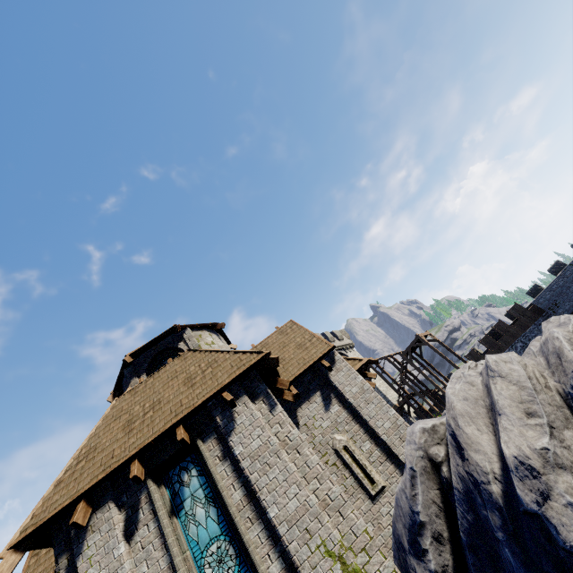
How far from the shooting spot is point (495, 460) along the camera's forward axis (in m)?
4.86

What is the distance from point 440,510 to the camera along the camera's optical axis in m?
5.53

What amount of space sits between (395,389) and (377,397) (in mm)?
28556

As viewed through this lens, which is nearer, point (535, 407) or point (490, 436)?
point (535, 407)

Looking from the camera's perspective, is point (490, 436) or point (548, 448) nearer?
point (548, 448)

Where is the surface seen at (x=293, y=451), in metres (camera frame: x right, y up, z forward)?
(0.16, -4.04, 7.01)

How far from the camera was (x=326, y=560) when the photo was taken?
5629mm

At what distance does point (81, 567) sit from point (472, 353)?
3305 centimetres

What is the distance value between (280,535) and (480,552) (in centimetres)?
363

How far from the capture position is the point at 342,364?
11.0 meters

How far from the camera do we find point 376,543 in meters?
5.83

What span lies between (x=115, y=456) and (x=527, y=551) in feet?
28.1

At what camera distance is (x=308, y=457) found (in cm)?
689

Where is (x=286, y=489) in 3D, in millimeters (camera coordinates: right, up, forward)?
(-10, -4540, 6414)

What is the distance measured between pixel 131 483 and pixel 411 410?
38313 mm

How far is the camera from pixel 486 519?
471 cm

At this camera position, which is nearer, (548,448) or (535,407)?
(548,448)

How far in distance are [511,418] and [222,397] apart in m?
6.27

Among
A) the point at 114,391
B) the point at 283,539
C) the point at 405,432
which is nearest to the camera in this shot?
the point at 283,539

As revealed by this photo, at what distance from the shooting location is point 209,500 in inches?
269

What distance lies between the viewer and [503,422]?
15.6ft

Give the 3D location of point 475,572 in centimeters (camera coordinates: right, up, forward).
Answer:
(318, -480, 481)

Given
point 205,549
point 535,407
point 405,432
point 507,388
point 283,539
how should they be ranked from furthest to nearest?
point 405,432
point 205,549
point 283,539
point 507,388
point 535,407
